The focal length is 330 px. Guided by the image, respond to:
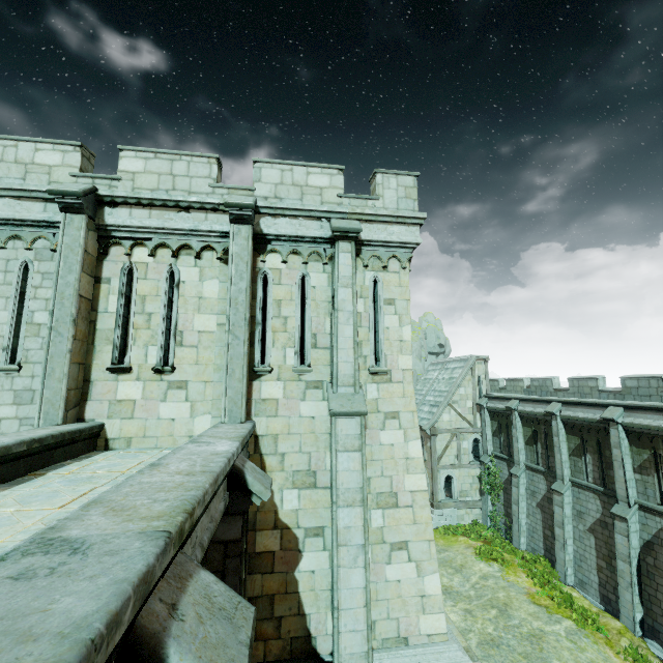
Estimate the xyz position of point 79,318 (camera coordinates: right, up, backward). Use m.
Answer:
(-5.55, 0.29, -7.30)

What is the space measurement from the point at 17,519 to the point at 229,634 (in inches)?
127

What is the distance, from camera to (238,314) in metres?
7.61

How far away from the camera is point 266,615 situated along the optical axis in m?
6.96

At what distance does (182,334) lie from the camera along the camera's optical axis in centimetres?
793

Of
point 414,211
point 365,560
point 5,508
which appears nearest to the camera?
point 5,508

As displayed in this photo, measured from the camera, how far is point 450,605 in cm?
1678

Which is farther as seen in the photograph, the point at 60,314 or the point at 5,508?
the point at 60,314

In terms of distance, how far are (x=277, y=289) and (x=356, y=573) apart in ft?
21.6

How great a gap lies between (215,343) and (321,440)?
11.3ft

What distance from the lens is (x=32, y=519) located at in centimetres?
357

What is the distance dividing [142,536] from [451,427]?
2835cm

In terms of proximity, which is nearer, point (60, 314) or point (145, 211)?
point (60, 314)

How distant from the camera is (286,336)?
27.1 ft

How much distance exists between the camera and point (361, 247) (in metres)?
8.80

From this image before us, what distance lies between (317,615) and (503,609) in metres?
14.5

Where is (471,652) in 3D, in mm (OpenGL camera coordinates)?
(3179, -7261, -7508)

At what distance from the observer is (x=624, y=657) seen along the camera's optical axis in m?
13.7

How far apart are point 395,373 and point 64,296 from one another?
25.4 feet

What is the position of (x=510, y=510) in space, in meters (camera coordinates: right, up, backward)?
(12.87, -12.87, -23.88)

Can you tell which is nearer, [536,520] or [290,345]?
[290,345]

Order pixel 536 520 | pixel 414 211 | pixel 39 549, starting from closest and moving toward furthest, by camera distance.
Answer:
pixel 39 549 < pixel 414 211 < pixel 536 520

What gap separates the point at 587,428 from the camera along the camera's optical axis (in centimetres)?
1827
